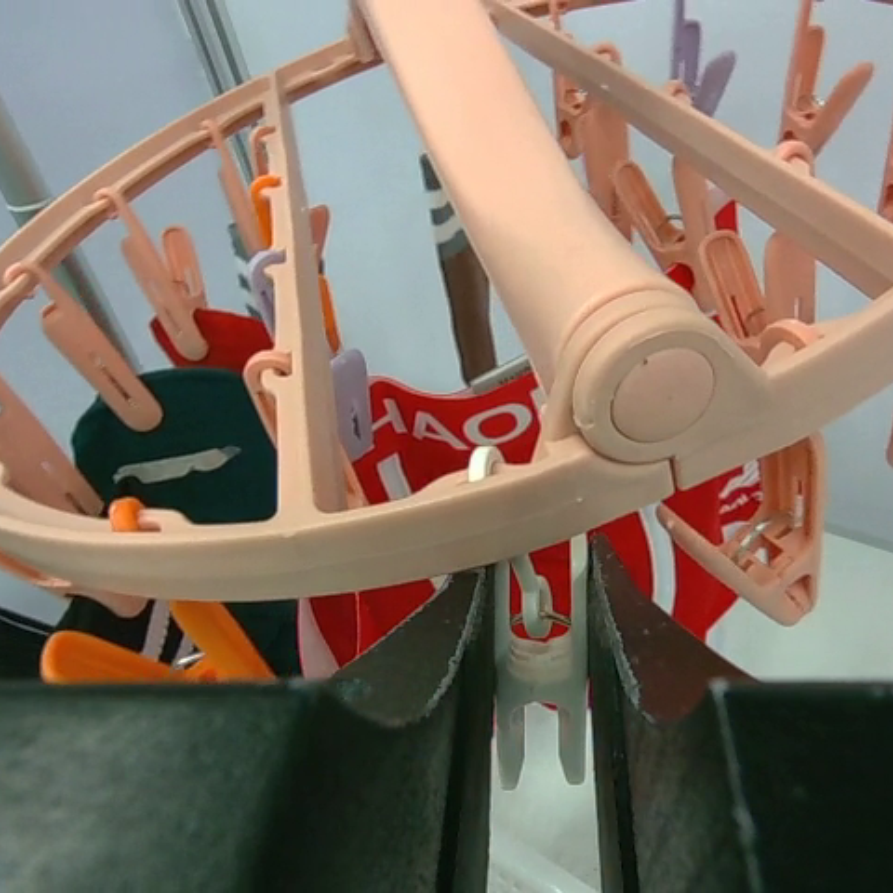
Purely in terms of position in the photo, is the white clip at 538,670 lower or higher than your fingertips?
In the photo, the white clip at 538,670 appears lower than the fingertips.
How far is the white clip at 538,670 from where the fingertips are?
The straight-line distance between the gripper tips and the white clip at 538,670 is 30mm.
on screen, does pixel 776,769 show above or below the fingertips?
Pixel 776,769 appears below the fingertips in the camera image.
